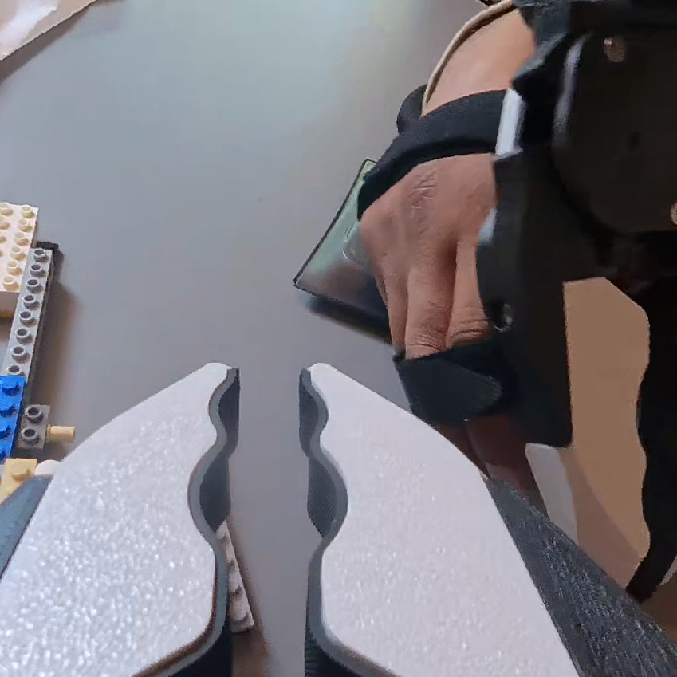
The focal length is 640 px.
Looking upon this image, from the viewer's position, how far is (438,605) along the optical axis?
2.90 inches

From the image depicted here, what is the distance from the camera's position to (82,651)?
0.206 ft

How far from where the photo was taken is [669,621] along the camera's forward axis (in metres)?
0.210

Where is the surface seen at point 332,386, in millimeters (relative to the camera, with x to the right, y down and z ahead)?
(-2, 10, 117)

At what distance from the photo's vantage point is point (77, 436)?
0.197m

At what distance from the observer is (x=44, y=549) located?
7.6 centimetres

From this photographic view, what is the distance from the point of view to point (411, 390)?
0.666 ft

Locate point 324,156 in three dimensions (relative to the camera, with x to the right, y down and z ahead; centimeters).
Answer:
(-1.1, -9.2, 35.7)

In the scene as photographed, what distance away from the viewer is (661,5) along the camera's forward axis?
0.168 m

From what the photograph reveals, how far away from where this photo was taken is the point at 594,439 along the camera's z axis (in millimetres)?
167

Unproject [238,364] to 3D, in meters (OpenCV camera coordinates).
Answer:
(-0.039, 0.012, 0.238)

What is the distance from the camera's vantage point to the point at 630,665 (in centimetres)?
6.9
